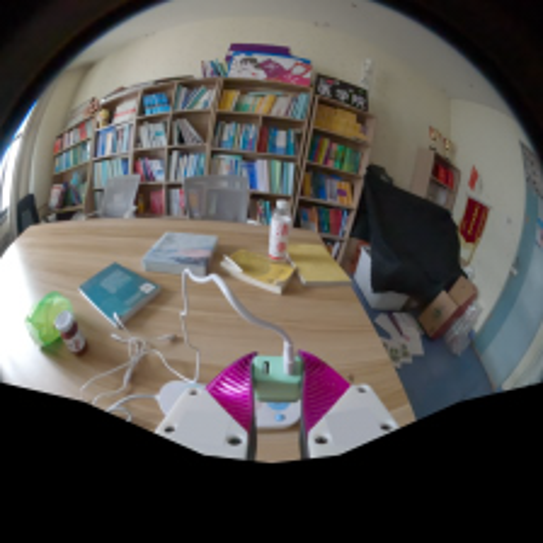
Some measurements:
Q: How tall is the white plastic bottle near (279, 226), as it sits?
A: 205 mm
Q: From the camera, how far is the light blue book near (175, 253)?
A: 609 mm
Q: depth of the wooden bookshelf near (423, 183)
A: 1825 mm
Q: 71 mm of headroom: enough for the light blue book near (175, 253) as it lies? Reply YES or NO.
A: YES
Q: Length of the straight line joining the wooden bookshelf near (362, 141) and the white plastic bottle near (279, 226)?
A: 1681 mm
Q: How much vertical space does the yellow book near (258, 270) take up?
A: 39 mm
